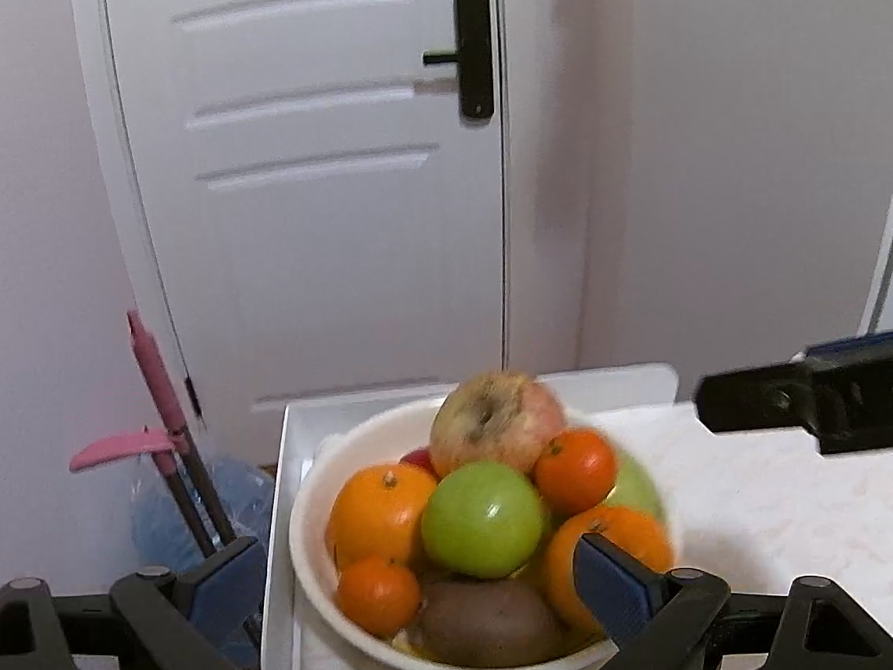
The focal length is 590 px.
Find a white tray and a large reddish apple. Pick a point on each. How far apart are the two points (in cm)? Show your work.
White tray: pixel (312, 666), depth ~ 25.0 cm
Large reddish apple: pixel (499, 415), depth ~ 27.8 cm
Offset across the image ~ 14.5 cm
Depth offset = 27.8 - 25.0 = 2.8 cm
Total distance = sqrt(offset across the image**2 + depth offset**2) = sqrt(14.5**2 + 2.8**2) = 14.8 cm
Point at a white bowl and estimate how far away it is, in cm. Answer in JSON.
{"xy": [382, 439], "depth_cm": 35.4}
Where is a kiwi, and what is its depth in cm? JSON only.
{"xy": [473, 624], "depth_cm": 23.1}
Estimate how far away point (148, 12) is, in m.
0.836
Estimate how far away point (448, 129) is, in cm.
106.4
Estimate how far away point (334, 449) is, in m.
0.333
